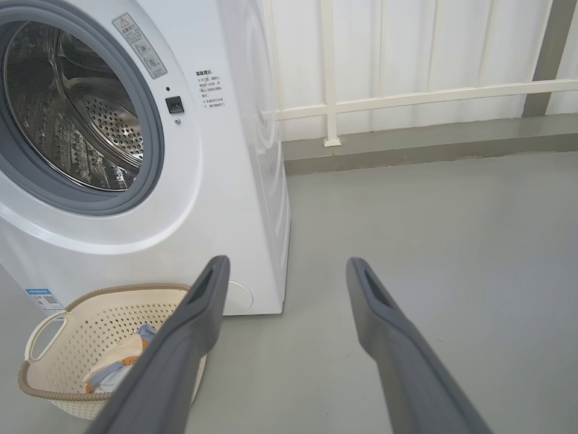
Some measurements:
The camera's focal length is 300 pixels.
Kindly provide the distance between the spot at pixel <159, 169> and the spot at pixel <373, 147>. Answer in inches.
Approx. 36.3 inches.

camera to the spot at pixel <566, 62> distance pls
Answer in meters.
Approx. 1.059 meters.

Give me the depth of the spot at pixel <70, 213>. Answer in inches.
Approx. 20.1 inches.

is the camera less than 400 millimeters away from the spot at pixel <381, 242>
No.

